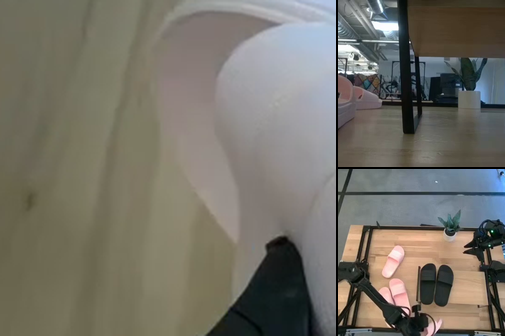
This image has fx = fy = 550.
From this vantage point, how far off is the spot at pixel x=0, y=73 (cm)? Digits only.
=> 28.9
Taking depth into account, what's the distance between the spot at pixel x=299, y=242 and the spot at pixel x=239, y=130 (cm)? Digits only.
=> 4.0
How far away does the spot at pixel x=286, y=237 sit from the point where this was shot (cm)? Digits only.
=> 10.7
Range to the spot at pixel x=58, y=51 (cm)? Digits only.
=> 29.5
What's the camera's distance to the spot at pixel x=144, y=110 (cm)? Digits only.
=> 28.1
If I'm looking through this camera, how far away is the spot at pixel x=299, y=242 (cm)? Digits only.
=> 9.8
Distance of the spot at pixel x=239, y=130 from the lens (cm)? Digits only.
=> 13.0
